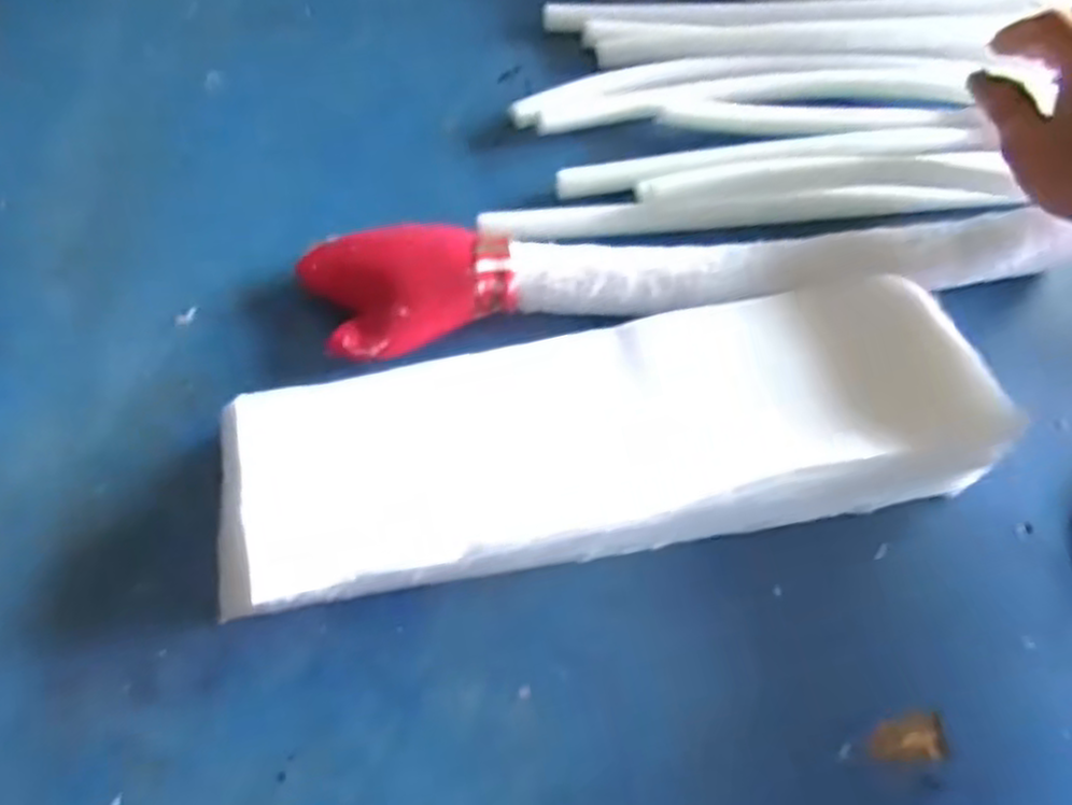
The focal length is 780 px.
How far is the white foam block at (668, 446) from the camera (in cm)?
35.1
